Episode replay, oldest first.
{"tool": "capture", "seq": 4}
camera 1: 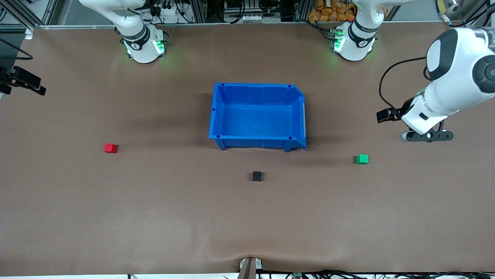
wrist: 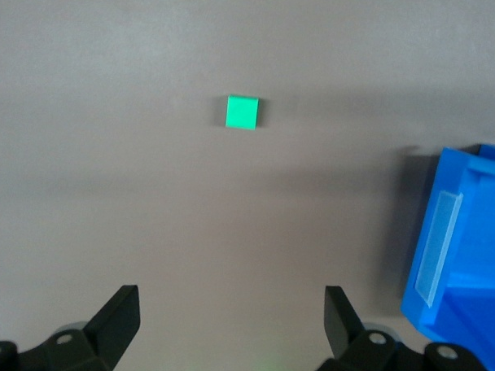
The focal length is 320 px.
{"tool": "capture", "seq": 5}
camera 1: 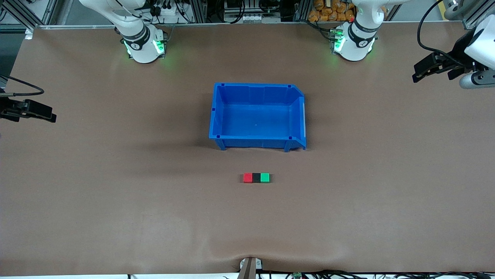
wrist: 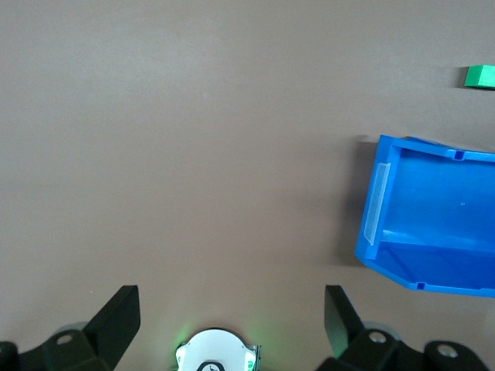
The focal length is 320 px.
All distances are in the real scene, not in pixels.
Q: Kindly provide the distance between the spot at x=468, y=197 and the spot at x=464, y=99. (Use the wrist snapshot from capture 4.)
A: About 0.13 m
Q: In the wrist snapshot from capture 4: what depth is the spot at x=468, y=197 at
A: About 0.35 m
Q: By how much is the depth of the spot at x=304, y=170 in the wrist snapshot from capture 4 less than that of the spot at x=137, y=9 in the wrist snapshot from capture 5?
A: 0.14 m
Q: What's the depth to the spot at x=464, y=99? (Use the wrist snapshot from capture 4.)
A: About 0.38 m
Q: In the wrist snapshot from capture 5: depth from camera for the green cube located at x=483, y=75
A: About 0.53 m
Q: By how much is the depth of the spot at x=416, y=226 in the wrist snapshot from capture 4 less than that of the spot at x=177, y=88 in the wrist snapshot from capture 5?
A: 0.15 m
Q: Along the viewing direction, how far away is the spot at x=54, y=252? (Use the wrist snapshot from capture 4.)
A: About 0.49 m
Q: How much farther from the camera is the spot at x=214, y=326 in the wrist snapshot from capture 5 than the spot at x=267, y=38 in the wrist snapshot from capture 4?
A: 0.36 m
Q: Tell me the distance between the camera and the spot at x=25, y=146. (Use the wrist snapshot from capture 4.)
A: About 0.43 m
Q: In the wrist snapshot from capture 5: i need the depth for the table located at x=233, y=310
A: About 0.72 m
